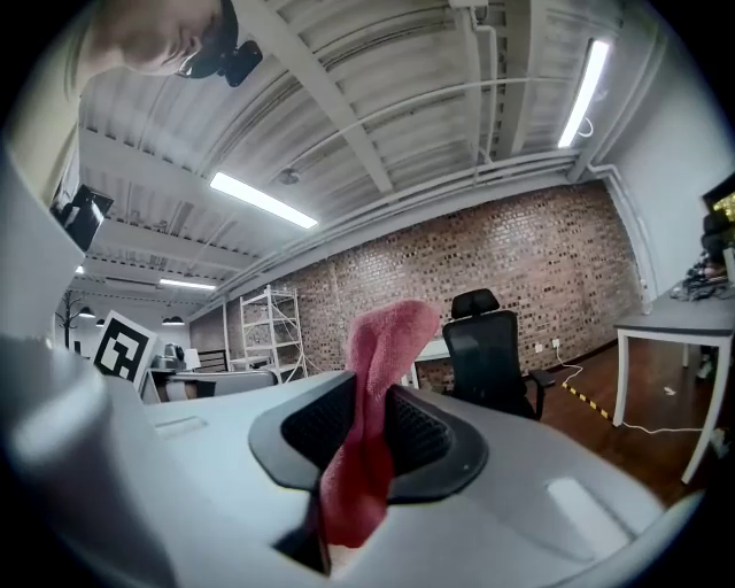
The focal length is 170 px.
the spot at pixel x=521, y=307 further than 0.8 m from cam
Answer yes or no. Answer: Yes
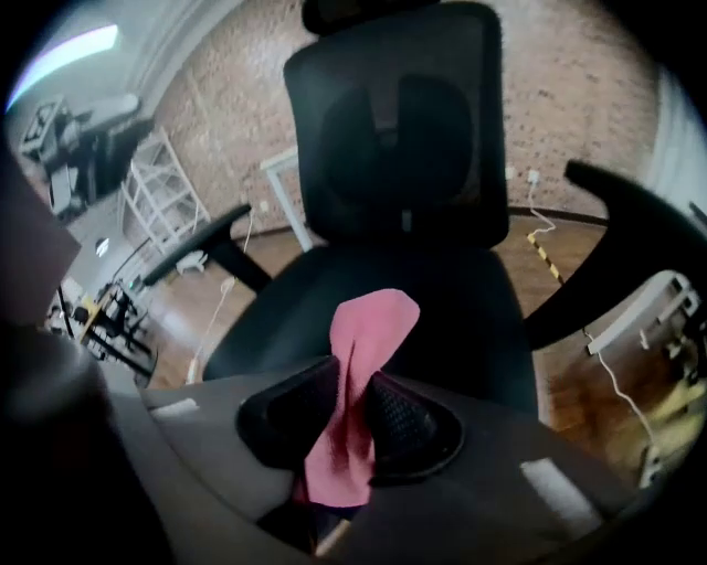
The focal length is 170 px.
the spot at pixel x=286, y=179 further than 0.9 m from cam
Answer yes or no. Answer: Yes
